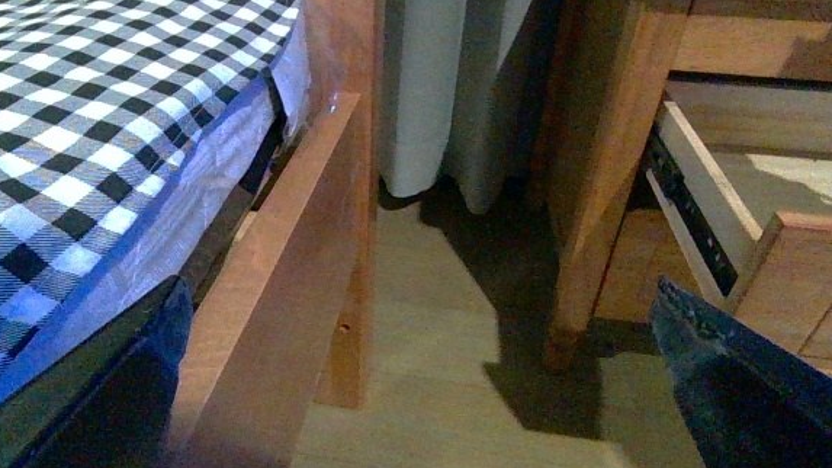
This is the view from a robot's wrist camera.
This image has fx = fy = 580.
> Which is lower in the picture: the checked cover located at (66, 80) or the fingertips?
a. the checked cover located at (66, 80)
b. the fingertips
b. the fingertips
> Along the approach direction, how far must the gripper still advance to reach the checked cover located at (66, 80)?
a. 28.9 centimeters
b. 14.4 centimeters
b. 14.4 centimeters
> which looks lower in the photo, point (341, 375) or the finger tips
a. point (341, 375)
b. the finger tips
a. point (341, 375)
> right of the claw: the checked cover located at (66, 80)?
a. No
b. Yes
a. No
